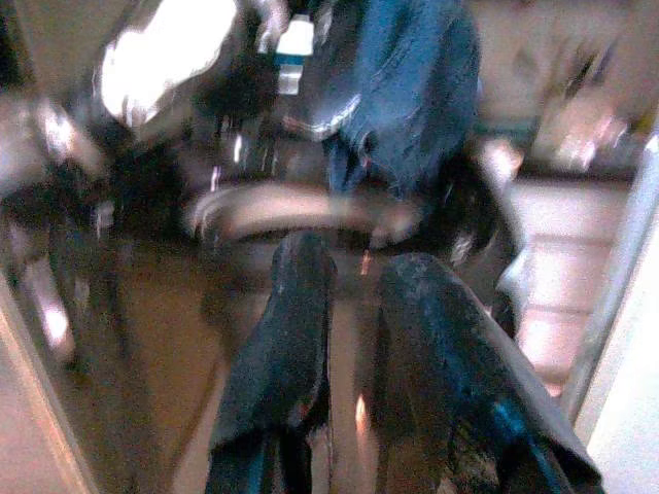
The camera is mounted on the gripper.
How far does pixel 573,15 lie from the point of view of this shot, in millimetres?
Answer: About 854 mm.
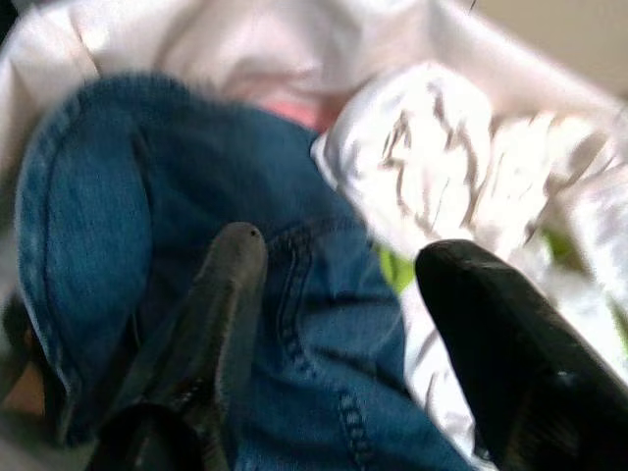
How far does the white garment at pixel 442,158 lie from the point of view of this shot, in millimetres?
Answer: About 231 mm.
